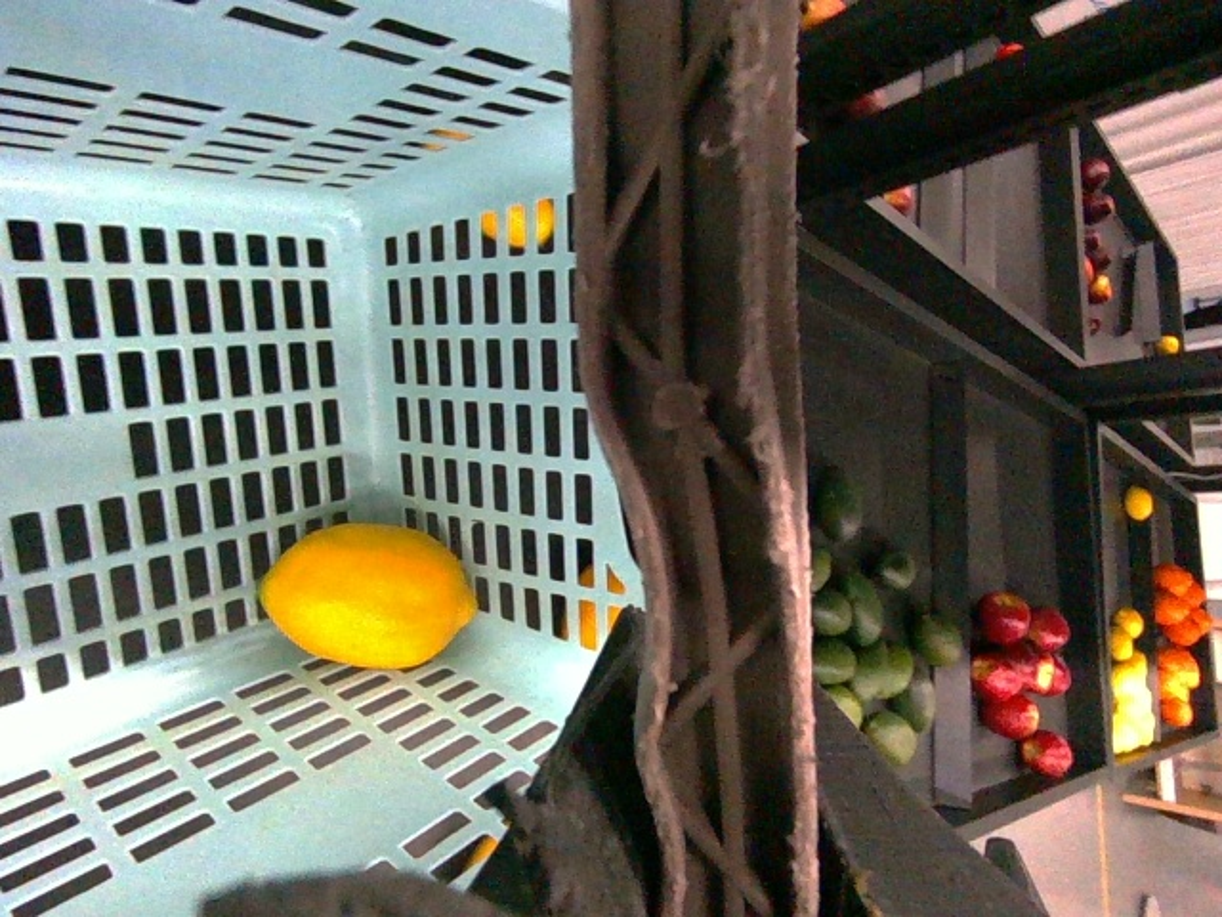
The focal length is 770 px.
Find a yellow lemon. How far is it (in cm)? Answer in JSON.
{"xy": [371, 597], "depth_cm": 31.0}
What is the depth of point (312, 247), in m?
0.332
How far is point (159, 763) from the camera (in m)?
0.271
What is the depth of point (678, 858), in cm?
6.6
